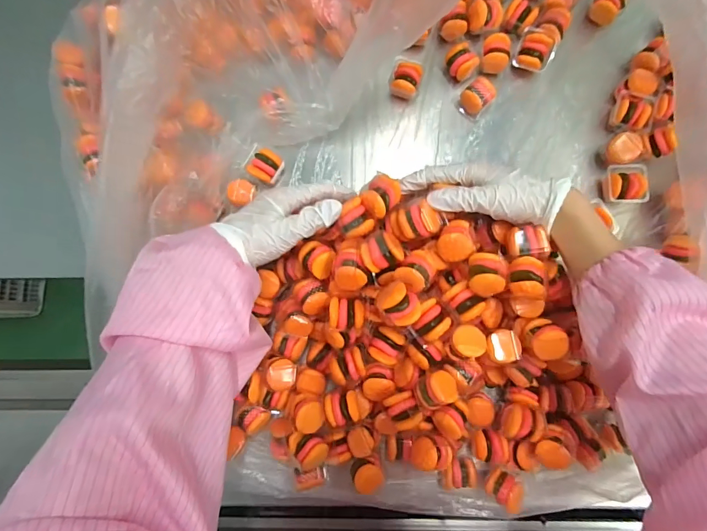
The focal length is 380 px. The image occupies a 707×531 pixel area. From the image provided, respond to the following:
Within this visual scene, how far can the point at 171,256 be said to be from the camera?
0.284m

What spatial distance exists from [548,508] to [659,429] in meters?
0.158

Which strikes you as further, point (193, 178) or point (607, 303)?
point (193, 178)

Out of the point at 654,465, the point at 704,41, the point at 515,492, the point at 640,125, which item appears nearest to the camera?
the point at 654,465

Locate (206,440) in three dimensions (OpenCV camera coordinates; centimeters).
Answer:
(-11.1, 13.3, 29.1)

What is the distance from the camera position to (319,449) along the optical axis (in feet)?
1.172

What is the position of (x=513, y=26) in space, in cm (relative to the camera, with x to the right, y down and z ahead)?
(17.7, -26.4, 42.4)

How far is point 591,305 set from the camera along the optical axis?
0.287 meters

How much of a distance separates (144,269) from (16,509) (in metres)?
0.158

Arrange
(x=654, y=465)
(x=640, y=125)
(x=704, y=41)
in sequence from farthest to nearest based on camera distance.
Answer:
(x=640, y=125) > (x=704, y=41) > (x=654, y=465)

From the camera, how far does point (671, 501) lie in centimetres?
23.0

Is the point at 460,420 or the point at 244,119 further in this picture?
the point at 244,119

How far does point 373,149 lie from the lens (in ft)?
1.397

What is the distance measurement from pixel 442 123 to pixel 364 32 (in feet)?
0.440

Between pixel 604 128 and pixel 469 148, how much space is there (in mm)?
149

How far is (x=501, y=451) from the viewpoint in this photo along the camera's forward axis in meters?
0.372

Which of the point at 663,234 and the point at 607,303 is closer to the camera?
the point at 607,303

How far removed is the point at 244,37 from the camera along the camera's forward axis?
368mm

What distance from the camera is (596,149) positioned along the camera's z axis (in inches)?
16.42

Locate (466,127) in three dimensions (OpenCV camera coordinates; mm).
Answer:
(126, -154, 428)

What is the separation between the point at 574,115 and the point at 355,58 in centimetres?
25.4

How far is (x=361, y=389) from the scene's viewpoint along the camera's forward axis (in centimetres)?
37.4

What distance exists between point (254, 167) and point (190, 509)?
1.012 ft
